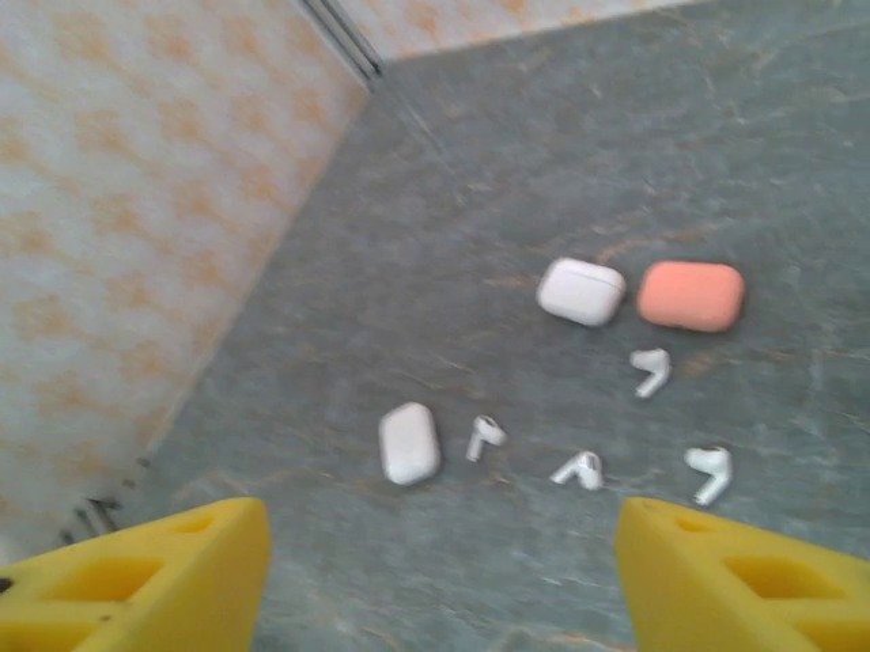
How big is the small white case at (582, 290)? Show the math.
True size: about 5.9 cm
Endpoints: (544, 278), (619, 303)
Size in the image = sqrt((619 - 544)^2 + (303 - 278)^2) = 79 px
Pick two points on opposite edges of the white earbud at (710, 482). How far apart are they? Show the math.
True size: about 2.9 cm
Endpoints: (707, 448), (713, 502)
Size in the image = sqrt((713 - 707)^2 + (502 - 448)^2) = 54 px
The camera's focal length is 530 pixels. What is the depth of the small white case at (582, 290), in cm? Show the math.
Depth = focal length * true size / size in the image = 530 * 5.9 / 79 = 39.6 cm
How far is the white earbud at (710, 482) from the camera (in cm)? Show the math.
Depth = focal length * true size / size in the image = 530 * 2.9 / 54 = 28.5 cm
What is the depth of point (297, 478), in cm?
47.9
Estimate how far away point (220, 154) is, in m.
0.711
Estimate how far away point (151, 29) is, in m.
0.625
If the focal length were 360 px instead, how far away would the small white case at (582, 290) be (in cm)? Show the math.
Depth = focal length * true size / size in the image = 360 * 5.9 / 79 = 26.9 cm
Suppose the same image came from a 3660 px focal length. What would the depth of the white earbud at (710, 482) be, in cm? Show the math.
Depth = focal length * true size / size in the image = 3660 * 2.9 / 54 = 196.6 cm
